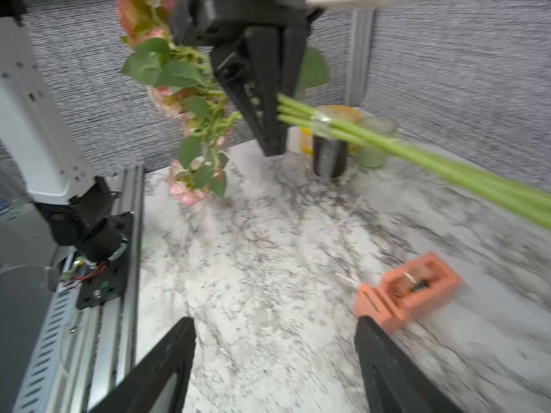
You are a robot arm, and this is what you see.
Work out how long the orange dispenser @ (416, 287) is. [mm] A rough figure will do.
129 mm
